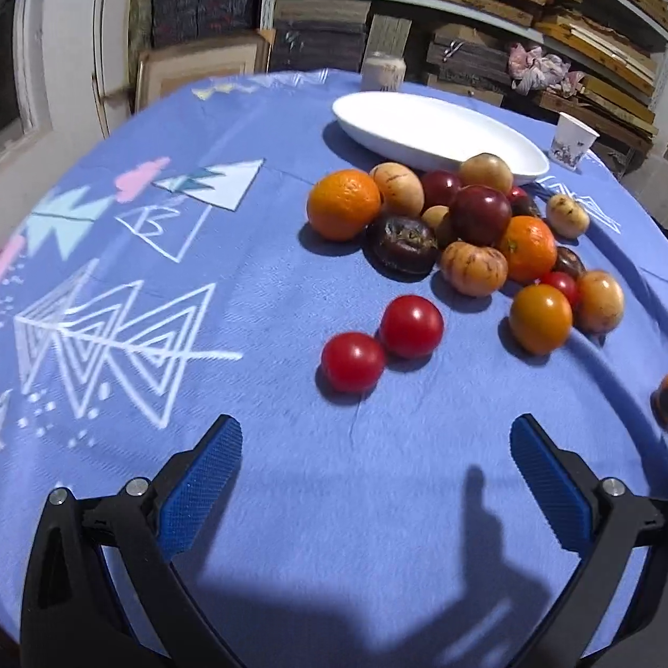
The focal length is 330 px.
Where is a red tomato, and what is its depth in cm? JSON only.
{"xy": [411, 326], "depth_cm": 14.8}
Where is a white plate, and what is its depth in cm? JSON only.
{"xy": [425, 134], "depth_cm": 35.1}
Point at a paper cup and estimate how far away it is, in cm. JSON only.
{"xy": [573, 136], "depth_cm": 37.0}
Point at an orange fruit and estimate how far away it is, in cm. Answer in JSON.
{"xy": [343, 201], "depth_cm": 17.8}
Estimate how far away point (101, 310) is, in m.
0.15
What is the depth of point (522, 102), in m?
1.09
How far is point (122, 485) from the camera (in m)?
0.10
